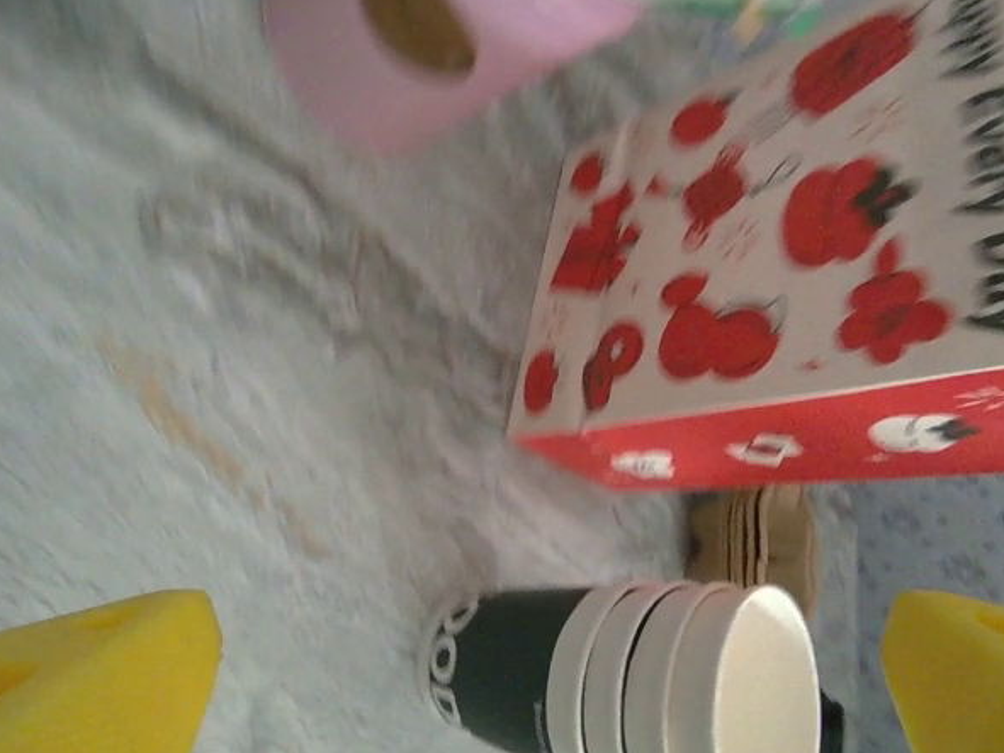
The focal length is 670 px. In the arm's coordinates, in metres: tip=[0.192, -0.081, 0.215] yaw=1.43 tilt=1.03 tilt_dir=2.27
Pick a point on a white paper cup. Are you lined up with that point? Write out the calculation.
White paper cup: pixel (651, 672)
Where the gripper would land if it went straight down: (106, 577)
Error right in the image ≈ 0.129 m
Error up in the image ≈ -0.030 m
Image right, in the arm's axes = (cos(yaw), sin(yaw)) = (cos(1.43), sin(1.43)) = (0.140, 0.990)
Image up, in the arm's axes = (-sin(yaw), cos(yaw)) = (-0.990, 0.140)
Move = error right × image right + error up × image up = 0.129 × (0.140, 0.990) + (-0.030) × (-0.990, 0.140) = (0.048, 0.124) m
New position = tip + move = (0.192, -0.081) + (0.048, 0.124) = (0.240, 0.043) m
Length of the move = √(0.048² + 0.124²) = 0.133 m
Lined up (within 0.02 m)? 0.133 ≥ 0.02, so no
